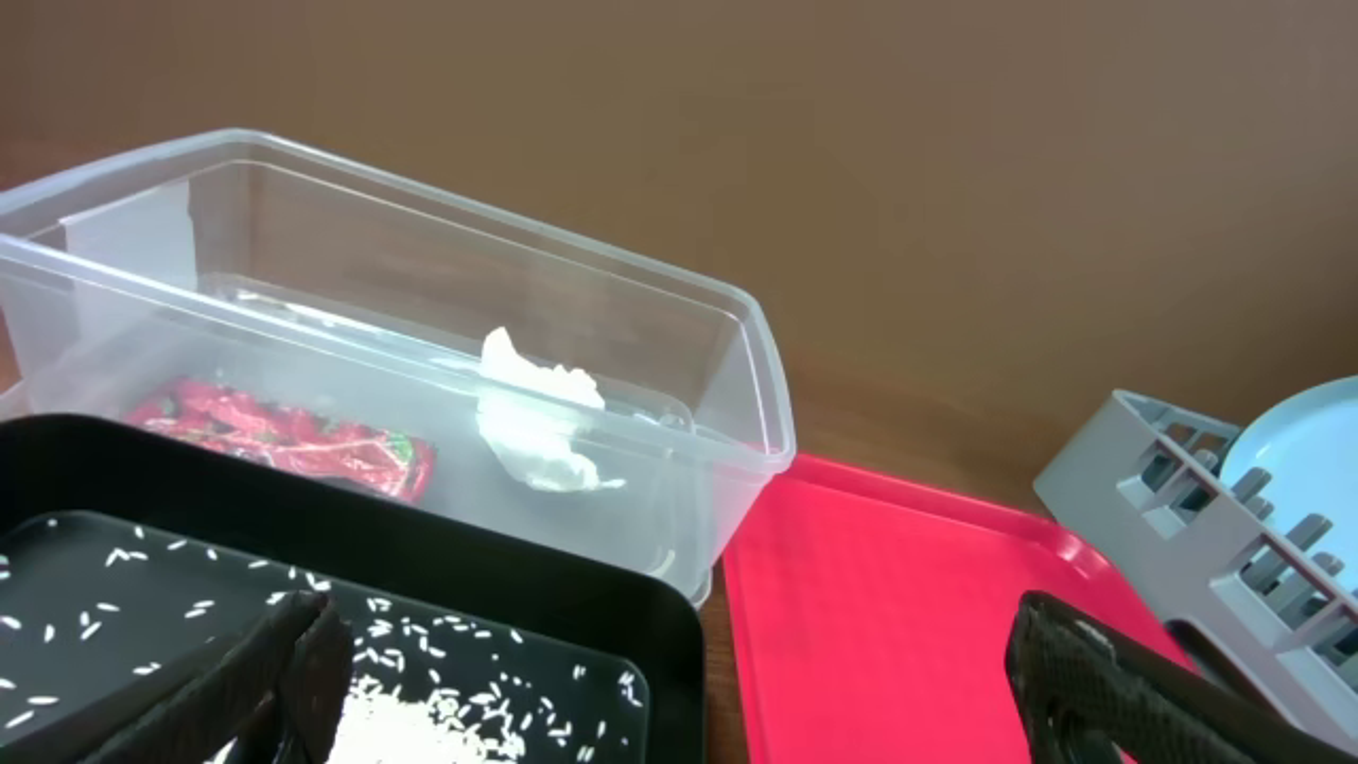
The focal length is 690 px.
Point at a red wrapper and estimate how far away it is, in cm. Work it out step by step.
Pixel: (209, 414)
Opposite edges: (148, 400), (429, 475)
Size in pixels = √((429 - 148)² + (475 - 400)²) = 291 px
Actual size ≈ 12.4 cm
Depth = focal length · actual size / size in pixels = 690 · 12.4 / 291 = 29.4 cm
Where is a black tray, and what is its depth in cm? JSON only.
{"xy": [166, 491], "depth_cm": 26.7}
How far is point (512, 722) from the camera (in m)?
0.254
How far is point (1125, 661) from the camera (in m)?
0.072
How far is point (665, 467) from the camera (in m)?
0.274
